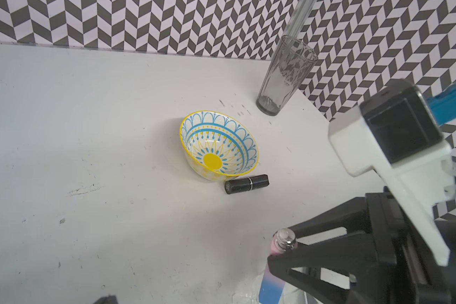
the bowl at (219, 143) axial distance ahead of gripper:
0.307 m
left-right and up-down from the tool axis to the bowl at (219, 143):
Left by 0.005 m, down by 0.058 m
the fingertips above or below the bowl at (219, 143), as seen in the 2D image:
Below
